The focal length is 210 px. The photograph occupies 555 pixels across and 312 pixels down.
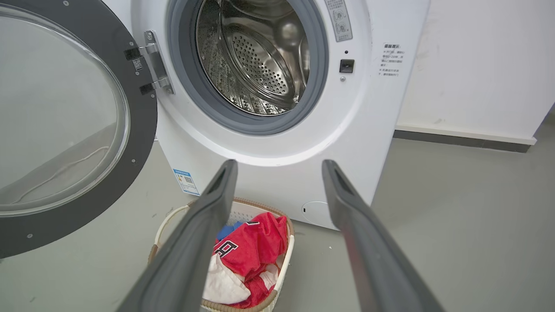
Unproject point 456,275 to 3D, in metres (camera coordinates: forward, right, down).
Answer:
(0.520, 0.459, 0.312)

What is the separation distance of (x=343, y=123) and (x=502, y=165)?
85.7 cm

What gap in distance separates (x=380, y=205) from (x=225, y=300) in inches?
21.55

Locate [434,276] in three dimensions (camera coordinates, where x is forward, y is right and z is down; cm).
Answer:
(52.4, 40.2, 31.3)

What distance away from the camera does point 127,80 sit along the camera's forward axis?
1.426ft

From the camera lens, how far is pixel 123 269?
23.33 inches

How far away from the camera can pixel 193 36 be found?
18.95 inches

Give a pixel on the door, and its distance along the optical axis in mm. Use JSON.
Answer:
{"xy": [143, 129], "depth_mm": 489}

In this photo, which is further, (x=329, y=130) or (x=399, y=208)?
(x=399, y=208)

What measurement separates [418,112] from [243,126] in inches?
31.28

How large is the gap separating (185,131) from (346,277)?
56.5 cm

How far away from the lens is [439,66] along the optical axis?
2.585 feet

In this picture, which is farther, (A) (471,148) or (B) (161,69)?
(A) (471,148)

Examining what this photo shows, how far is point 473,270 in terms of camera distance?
525 millimetres

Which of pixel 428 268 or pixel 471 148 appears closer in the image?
pixel 428 268

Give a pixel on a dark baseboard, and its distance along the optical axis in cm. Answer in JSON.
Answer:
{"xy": [459, 139], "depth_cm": 90.8}

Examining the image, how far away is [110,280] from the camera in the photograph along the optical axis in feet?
1.873

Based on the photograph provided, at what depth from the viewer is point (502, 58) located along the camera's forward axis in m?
0.710

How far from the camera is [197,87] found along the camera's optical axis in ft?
1.683
